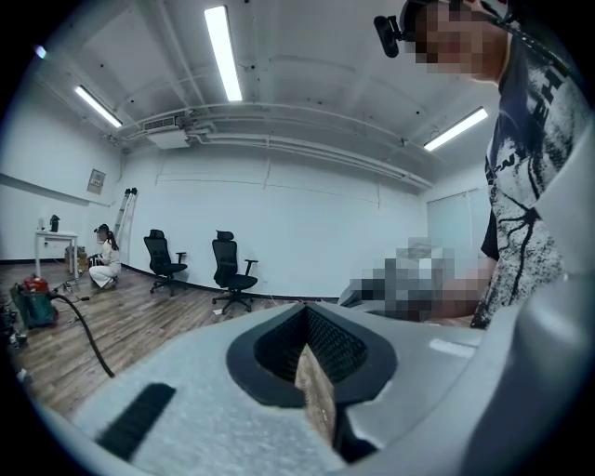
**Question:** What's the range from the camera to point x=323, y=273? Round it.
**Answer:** That's 2.6 meters.

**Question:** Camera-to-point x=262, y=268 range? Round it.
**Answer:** 2.4 meters.

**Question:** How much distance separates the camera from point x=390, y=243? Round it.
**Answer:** The camera is 2.8 meters from point x=390, y=243.

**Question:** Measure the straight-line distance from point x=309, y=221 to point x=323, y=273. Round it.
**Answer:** roughly 1.0 meters

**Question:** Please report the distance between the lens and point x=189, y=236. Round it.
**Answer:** Maybe 2.3 meters.

